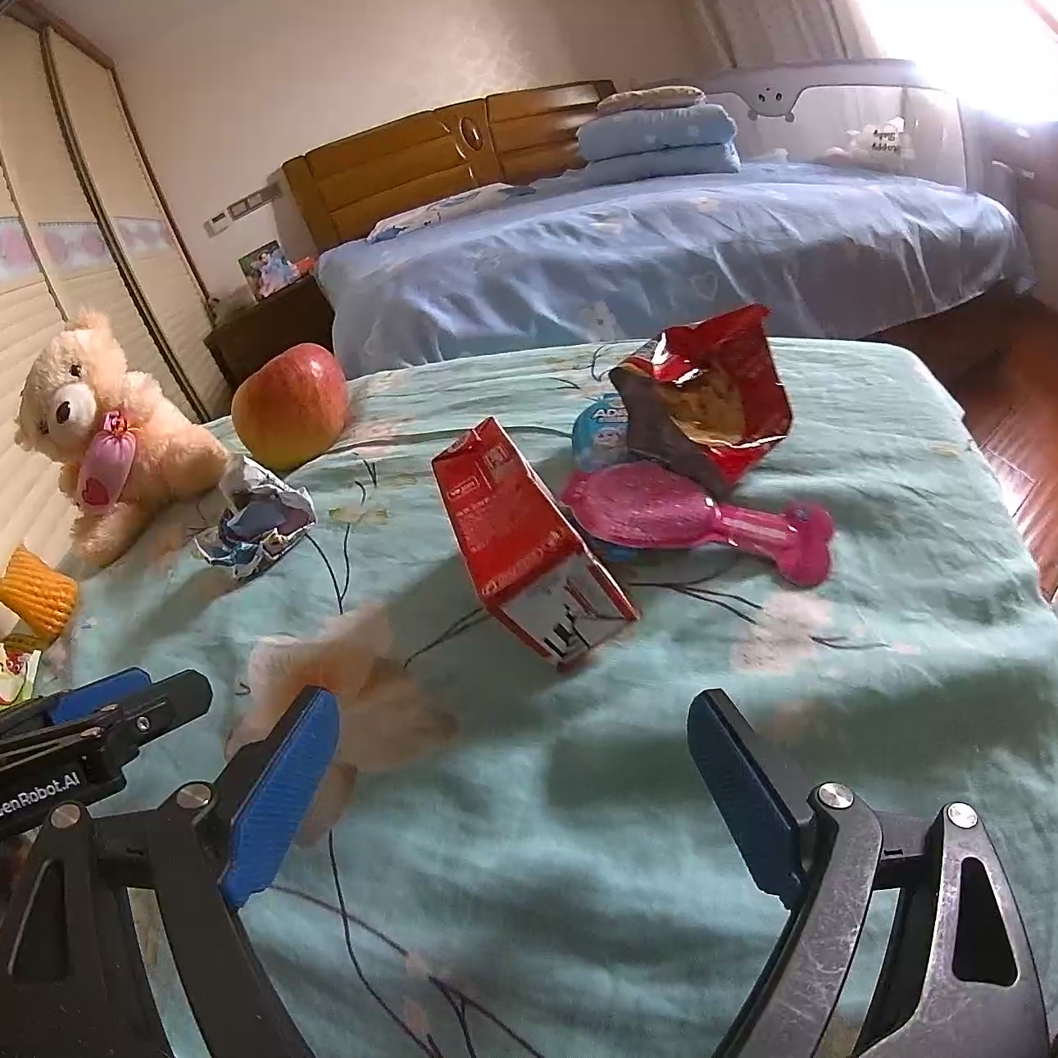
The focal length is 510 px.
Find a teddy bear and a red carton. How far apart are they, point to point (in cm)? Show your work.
Teddy bear: at (127, 449), depth ≈ 33.0 cm
Red carton: at (532, 571), depth ≈ 13.6 cm
Offset across the image ≈ 34.0 cm
Depth offset = 33.0 − 13.6 = 19.4 cm
Total distance = √(offset across the image² + depth offset²) = √(34.0² + 19.4²) = 39.1 cm
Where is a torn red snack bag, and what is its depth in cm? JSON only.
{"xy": [705, 401], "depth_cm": 19.1}
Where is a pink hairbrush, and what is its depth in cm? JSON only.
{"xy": [632, 505], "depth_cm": 18.5}
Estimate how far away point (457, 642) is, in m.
0.187
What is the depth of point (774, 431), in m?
0.195
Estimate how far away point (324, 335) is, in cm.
189.3
